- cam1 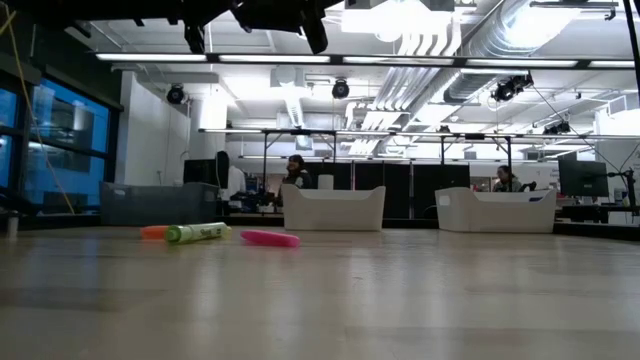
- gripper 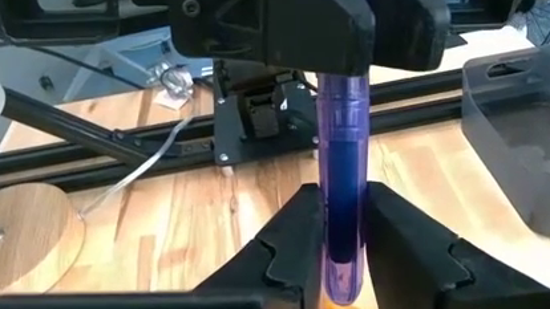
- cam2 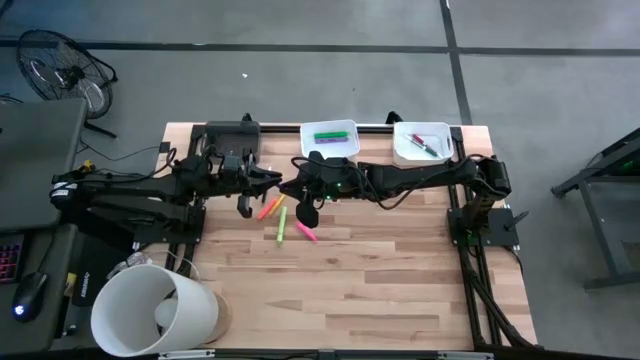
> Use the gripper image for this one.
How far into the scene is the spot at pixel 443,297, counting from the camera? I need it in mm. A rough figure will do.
58 mm
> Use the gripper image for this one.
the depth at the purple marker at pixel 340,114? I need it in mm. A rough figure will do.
92 mm
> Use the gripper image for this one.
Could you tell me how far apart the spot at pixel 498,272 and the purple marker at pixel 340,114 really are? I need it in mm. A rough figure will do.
44 mm
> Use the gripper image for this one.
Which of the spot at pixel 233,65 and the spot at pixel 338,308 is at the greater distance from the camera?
the spot at pixel 233,65
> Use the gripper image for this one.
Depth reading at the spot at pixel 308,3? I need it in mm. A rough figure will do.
84 mm
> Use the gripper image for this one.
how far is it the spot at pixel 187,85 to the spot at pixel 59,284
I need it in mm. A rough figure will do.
306 mm
